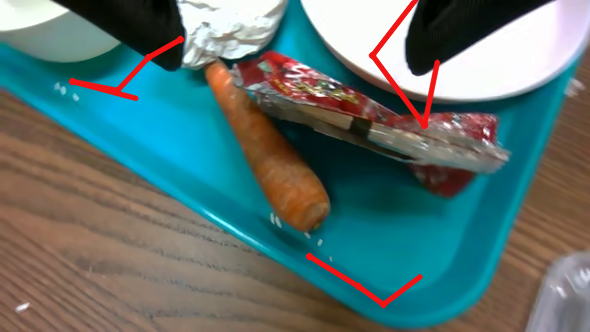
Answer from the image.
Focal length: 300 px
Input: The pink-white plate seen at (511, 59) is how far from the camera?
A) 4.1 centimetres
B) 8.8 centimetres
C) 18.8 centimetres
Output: C) 18.8 centimetres
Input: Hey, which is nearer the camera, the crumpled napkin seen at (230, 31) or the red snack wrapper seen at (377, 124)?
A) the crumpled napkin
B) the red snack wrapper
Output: B) the red snack wrapper
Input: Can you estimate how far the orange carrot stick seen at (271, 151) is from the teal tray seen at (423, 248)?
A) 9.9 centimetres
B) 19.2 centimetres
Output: A) 9.9 centimetres
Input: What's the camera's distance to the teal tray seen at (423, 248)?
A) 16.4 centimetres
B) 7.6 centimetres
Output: A) 16.4 centimetres
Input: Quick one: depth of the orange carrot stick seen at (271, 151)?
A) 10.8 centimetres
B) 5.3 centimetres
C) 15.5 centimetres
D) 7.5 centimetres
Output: C) 15.5 centimetres
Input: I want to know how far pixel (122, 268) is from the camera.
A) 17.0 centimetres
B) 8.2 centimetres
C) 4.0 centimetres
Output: A) 17.0 centimetres
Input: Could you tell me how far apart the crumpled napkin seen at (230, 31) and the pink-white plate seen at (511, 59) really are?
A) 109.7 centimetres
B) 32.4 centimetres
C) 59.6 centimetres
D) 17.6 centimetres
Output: D) 17.6 centimetres
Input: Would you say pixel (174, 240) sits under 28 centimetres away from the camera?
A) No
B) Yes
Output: B) Yes
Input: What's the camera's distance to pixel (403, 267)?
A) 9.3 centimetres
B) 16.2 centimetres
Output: B) 16.2 centimetres
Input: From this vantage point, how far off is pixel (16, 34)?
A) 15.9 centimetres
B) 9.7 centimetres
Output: A) 15.9 centimetres
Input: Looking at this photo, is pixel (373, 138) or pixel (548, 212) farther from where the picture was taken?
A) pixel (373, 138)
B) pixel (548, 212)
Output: B) pixel (548, 212)
